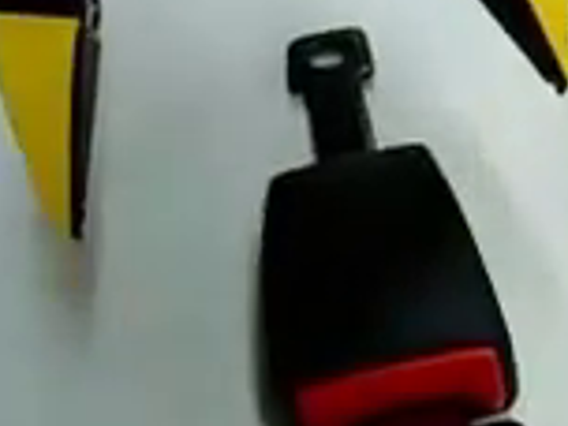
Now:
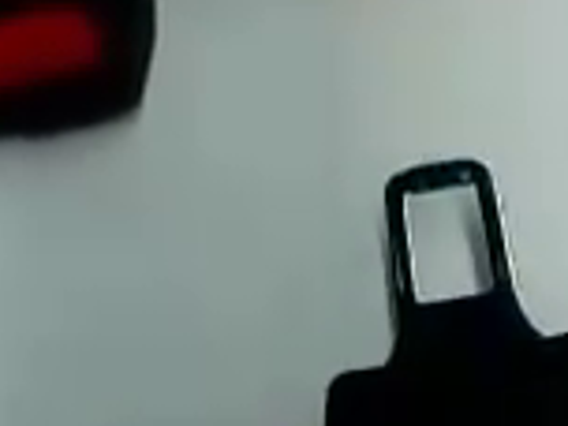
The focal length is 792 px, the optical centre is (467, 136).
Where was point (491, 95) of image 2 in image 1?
out of view
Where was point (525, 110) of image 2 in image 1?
out of view
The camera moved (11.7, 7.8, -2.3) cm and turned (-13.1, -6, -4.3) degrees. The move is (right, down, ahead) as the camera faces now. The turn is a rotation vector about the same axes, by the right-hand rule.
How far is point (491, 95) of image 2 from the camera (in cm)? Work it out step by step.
In image 1: out of view, so can't triangulate
Depth by eye ~ 17.9 cm
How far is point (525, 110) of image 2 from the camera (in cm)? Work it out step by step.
In image 1: out of view, so can't triangulate
Depth by eye ~ 17.6 cm
